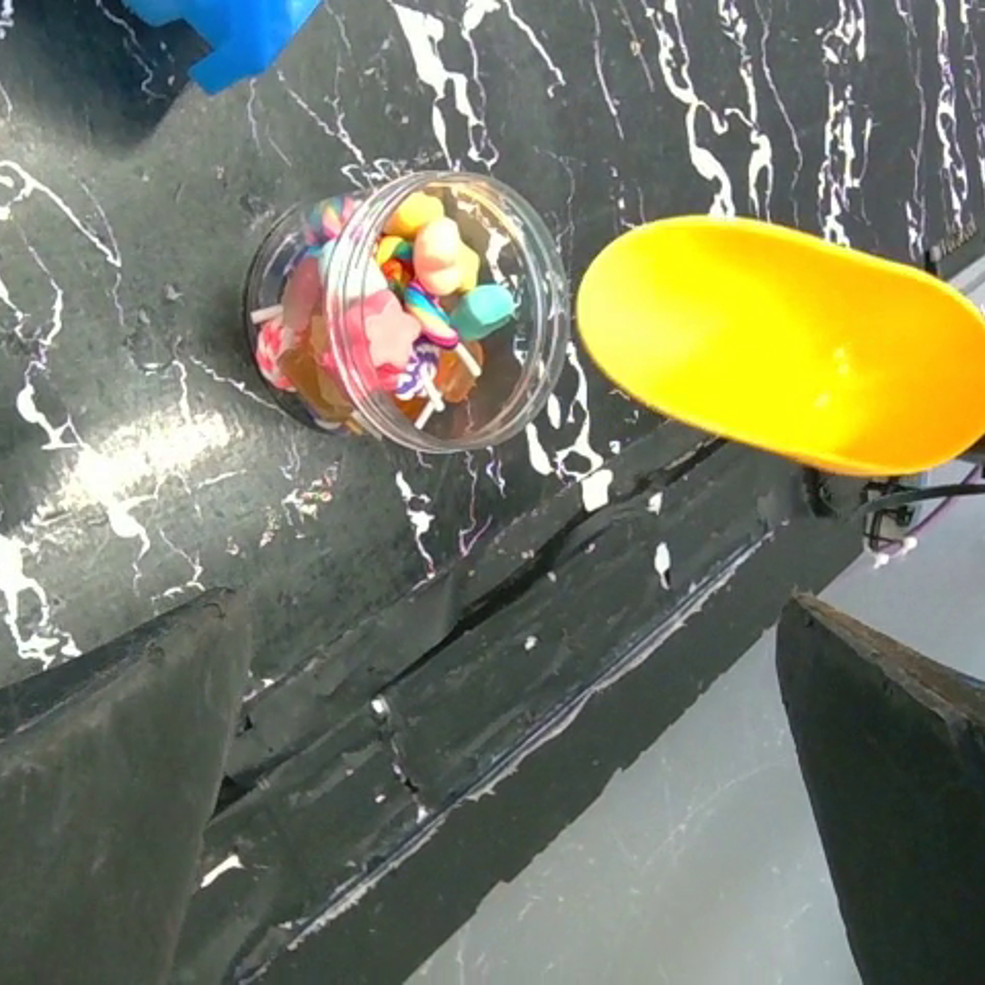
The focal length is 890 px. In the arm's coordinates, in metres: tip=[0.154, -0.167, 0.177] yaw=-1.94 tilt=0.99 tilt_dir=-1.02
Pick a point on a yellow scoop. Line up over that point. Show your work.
Yellow scoop: pixel (778, 337)
Going straight down, the gripper lands at: (146, 497)
Offset right in the picture ≈ 0.133 m
Offset up in the picture ≈ 0.048 m
Picture right, in the arm's axes = (cos(yaw), sin(yaw)) = (cos(-1.94), sin(-1.94)) = (-0.361, -0.933)
Picture up, in the arm's axes = (-sin(yaw), cos(yaw)) = (0.933, -0.361)
Move = offset right * picture right + offset up * picture up = 0.133 * (-0.361, -0.933) + 0.048 * (0.933, -0.361) = (-0.003, -0.141) m
Goal = tip + move = (0.154, -0.167) + (-0.003, -0.141) = (0.151, -0.308) m
Length of the move = sqrt((-0.003)^2 + (-0.141)^2) = 0.141 m
Lined up to begin with (within 0.02 m)? 0.141 >= 0.02, so no
